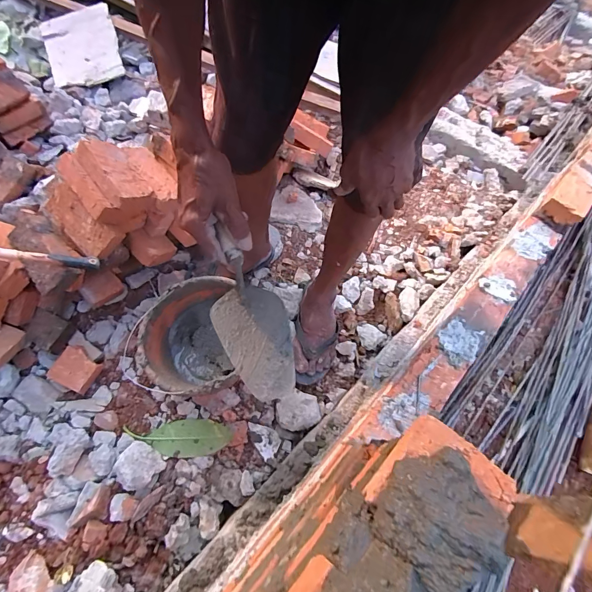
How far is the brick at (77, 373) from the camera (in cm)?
77.3
